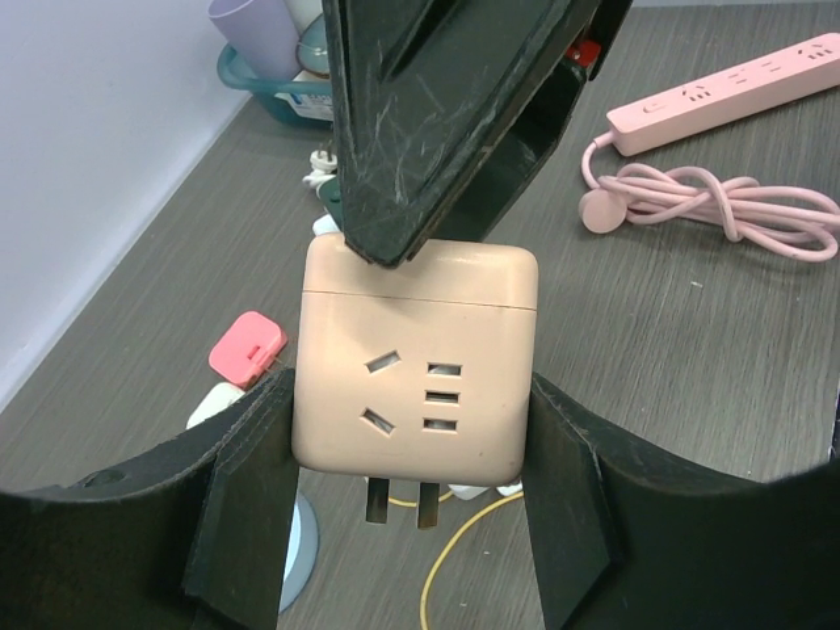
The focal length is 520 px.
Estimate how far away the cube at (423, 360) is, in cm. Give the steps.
Actual span ≈ 5.4 cm
Edges: (298, 351), (531, 369)
Span in pixels = √((531 - 298)² + (369 - 351)²) = 234 px
Distance = focal length × actual span / span in pixels = 520 × 5.4 / 234 = 12.0 cm
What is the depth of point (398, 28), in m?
0.098
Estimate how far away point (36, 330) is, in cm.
59.1
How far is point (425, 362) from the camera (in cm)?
11.8
